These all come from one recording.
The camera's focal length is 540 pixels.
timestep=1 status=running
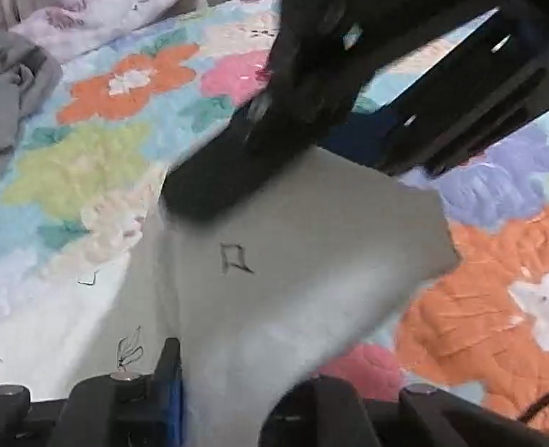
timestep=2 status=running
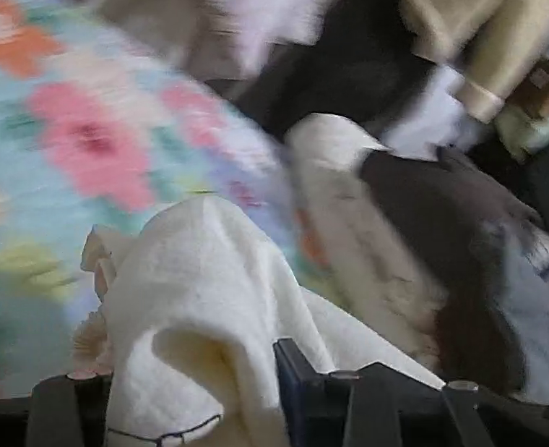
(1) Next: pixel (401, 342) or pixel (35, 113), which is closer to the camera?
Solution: Pixel (35, 113) is closer to the camera.
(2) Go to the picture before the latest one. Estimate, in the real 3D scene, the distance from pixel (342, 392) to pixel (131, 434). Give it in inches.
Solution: Roughly 1.5 inches.
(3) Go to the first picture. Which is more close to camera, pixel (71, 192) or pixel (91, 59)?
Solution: Looks like pixel (71, 192).
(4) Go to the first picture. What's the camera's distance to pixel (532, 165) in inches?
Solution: About 13.7 inches.
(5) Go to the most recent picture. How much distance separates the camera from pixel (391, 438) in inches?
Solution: I'd estimate 3.1 inches.
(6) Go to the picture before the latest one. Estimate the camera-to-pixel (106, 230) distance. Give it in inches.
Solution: It's roughly 14.9 inches from the lens.
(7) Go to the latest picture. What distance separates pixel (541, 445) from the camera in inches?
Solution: About 3.0 inches from the camera.
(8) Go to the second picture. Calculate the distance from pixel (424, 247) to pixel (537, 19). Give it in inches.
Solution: Just about 29.0 inches.
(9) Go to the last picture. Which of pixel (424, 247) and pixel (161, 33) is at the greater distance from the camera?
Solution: I'd go with pixel (161, 33).
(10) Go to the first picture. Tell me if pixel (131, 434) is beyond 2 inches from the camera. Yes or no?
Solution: Yes.
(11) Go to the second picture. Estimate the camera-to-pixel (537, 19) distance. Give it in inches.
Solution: 41.9 inches from the camera.
